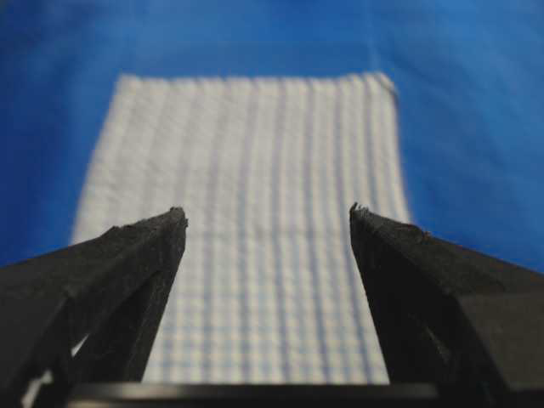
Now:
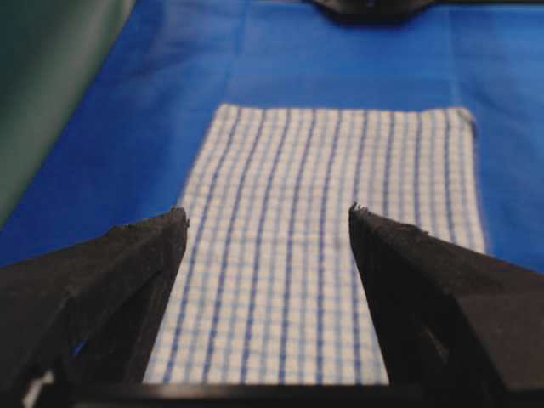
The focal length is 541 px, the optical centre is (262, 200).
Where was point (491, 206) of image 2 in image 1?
[414, 182]
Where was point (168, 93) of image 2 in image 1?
[61, 64]
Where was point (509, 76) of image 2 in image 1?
[426, 38]
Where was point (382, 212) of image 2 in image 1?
[304, 196]
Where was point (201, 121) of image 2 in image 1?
[102, 96]
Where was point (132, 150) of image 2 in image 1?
[22, 134]
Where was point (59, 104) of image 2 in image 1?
out of view
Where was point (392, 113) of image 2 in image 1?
[309, 82]
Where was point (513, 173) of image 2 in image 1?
[434, 146]
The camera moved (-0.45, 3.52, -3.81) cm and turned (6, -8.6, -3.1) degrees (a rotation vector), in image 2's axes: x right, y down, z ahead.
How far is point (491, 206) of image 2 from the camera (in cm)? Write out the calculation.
In image 1: (414, 182)
Lens distortion: small
Corrected for the turn = (414, 182) rotated by (-6, 8.6, 3.1) degrees = (506, 250)
Shift in y = 250 - 206 = 44 px
Pixels from centre = 250 - 200 = 50 px
Depth = (focal length * move down - pixels from centre * move ahead) / shift = (541 * 3.52 - 50 * (-3.81)) / 44 = (1904.32 - (-190.5)) / 44 = 2094.82 / 44 = 47.6 cm
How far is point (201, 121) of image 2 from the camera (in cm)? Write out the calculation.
In image 1: (102, 96)
Lens distortion: small
Corrected for the turn = (102, 96) rotated by (-6, 8.6, 3.1) degrees = (193, 150)
Shift in y = 150 - 121 = 29 px
Pixels from centre = 150 - 200 = -50 px
Depth = (focal length * move down - pixels from centre * move ahead) / shift = (541 * 3.52 - (-50) * (-3.81)) / 29 = (1904.32 - 190.5) / 29 = 1713.82 / 29 = 59.1 cm
